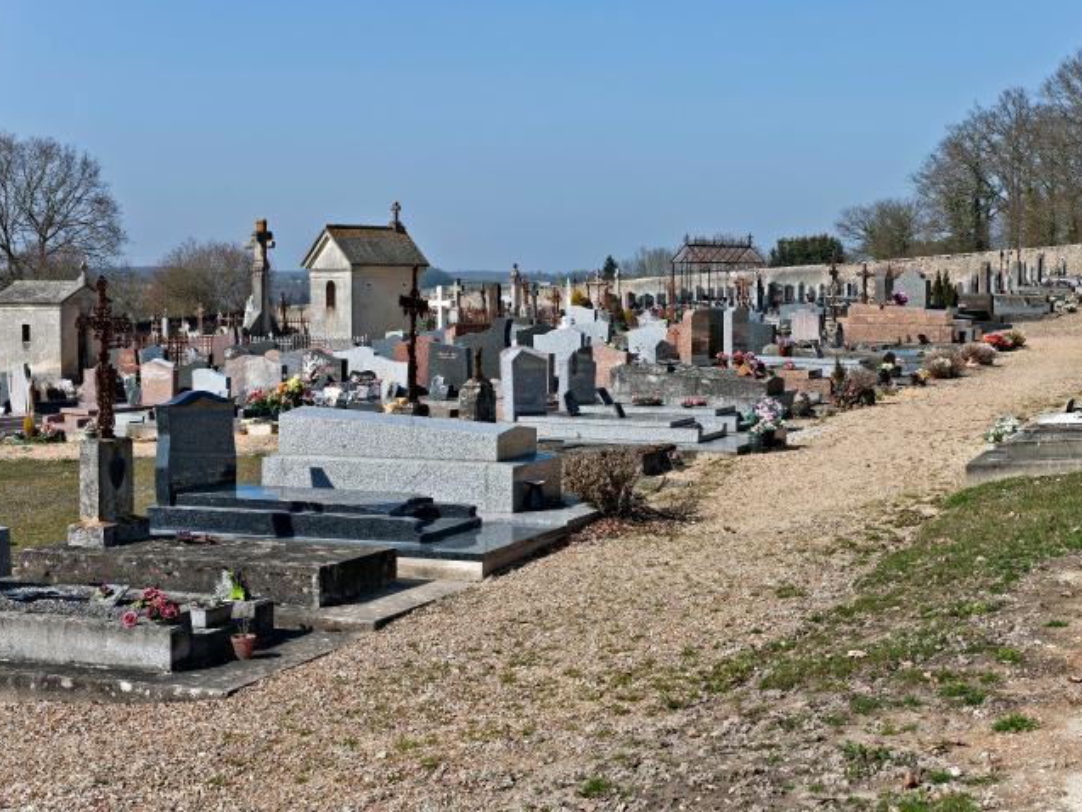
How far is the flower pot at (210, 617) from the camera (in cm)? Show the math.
Endpoints: (189, 617), (232, 612)
Real span ≈ 27.5 cm
Span in the image = sqrt((232 - 189)^2 + (617 - 612)^2) = 43 px
Focal length ≈ 1350 px
Distance from the camera = focal length * real span / span in the image = 1350 * 27.5 / 43 = 863.4 cm
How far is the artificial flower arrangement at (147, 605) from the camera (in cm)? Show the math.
Endpoints: (121, 616), (181, 611)
Real span ≈ 37.9 cm
Span in the image = sqrt((181 - 121)^2 + (616 - 611)^2) = 60 px
Distance from the camera = focal length * real span / span in the image = 1350 * 37.9 / 60 = 852.8 cm
